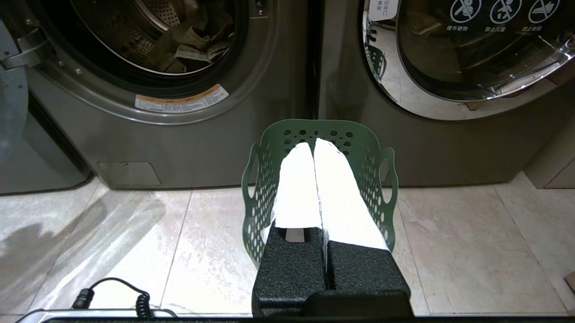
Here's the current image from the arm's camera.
Q: Which is nearer to the camera, would you say: the surface at column 68, row 223 or the surface at column 263, row 74?
A: The surface at column 263, row 74
Q: is the surface at column 434, row 175 behind the basket located at column 377, row 179 depth-wise
A: Yes
Q: Say the depth of the surface at column 470, row 135.
A: 781 millimetres
Q: Give me the range from the camera to the surface at column 305, row 87.
A: 740 millimetres
Q: What's the straight distance from the surface at column 333, row 98 over to the basket located at column 377, row 179?
A: 226 millimetres
